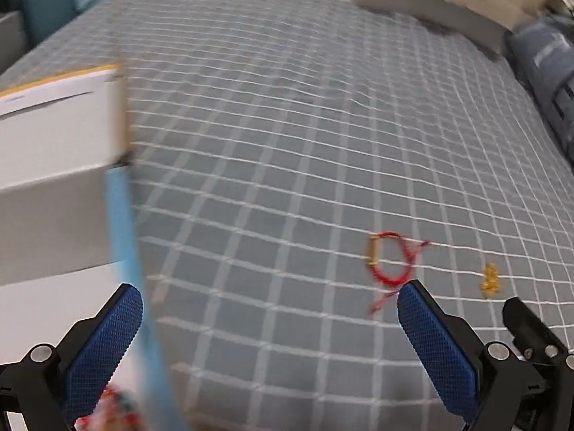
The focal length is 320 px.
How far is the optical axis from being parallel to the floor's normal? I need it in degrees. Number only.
41
